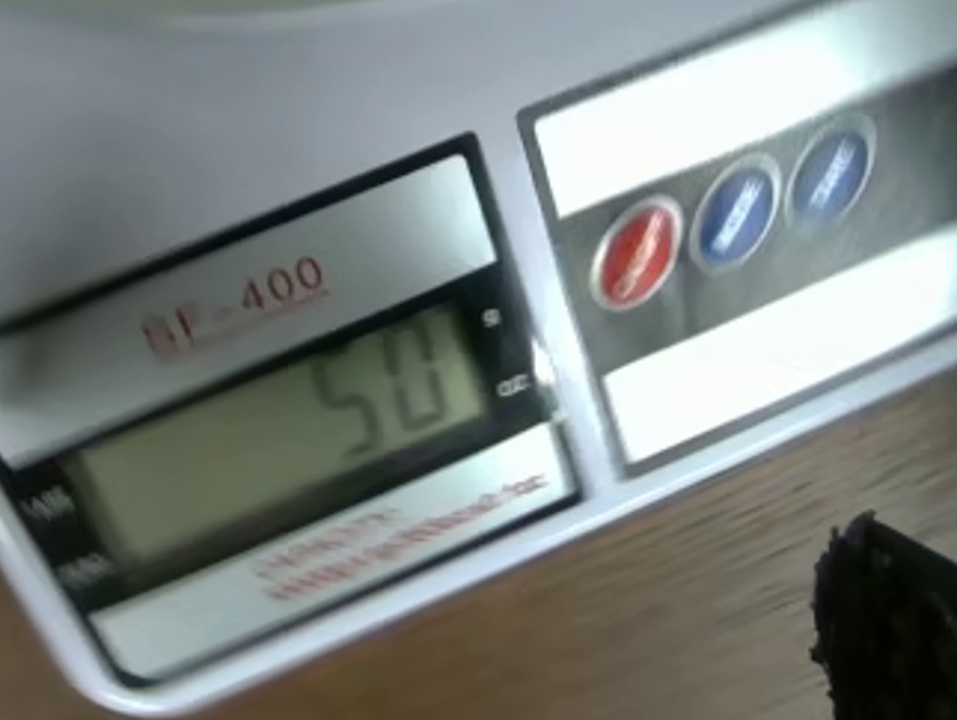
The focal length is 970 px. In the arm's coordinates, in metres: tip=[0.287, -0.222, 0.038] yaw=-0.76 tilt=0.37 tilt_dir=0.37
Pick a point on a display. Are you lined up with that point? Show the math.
Display: pixel (372, 397)
Spot straight below the gripper: (341, 457)
Gap right in the image: about 0.003 m
Gap up in the image: about 0.008 m
Image right, in the arm's axes = (cos(yaw), sin(yaw)) = (cos(-0.76), sin(-0.76)) = (0.725, -0.689)
Image up, in the arm's axes = (-sin(yaw), cos(yaw)) = (0.689, 0.725)
Move = gap right * image right + gap up * image up = 0.003 * (0.725, -0.689) + 0.008 * (0.689, 0.725) = (0.008, 0.004) m
Goal = tip + move = (0.287, -0.222) + (0.008, 0.004) = (0.295, -0.218) m
Distance to move = sqrt(0.008^2 + 0.004^2) = 0.009 m
Lined up (within 0.02 m)? 0.009 < 0.02, so yes
